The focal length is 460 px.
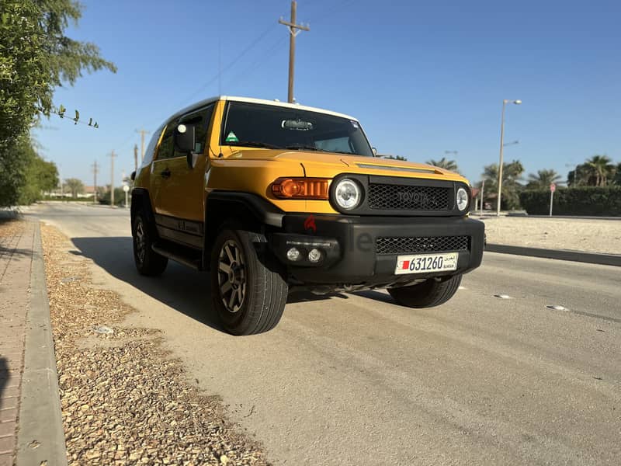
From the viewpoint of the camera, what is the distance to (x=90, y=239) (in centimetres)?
1262

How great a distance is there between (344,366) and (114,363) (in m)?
1.58

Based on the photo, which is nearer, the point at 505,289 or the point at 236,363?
the point at 236,363

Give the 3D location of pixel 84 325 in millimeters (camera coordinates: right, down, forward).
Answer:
(-1989, 818, 4059)

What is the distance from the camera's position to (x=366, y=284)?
11.6 ft

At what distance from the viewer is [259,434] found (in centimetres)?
231

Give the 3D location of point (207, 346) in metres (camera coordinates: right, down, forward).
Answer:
(-0.80, 0.88, 3.59)

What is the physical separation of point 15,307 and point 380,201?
11.0ft

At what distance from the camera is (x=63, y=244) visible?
36.0 ft

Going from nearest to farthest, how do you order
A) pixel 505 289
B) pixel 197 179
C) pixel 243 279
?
pixel 243 279, pixel 197 179, pixel 505 289

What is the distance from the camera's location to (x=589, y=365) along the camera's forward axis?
3320 mm

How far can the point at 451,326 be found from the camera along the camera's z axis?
13.9ft

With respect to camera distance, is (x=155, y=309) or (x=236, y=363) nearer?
(x=236, y=363)

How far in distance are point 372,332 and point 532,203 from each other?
45.3 meters

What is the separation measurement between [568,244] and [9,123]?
13156mm

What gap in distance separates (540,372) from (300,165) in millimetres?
2198

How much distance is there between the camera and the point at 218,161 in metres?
4.00

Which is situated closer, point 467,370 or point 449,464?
point 449,464

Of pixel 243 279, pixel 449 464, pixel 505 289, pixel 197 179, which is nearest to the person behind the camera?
pixel 449 464

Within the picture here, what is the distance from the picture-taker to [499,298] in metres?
5.57

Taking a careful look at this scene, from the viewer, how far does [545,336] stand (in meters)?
4.00

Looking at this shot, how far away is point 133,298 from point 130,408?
290 cm

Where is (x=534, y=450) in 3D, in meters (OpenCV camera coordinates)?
(1.07, 1.04, 2.21)
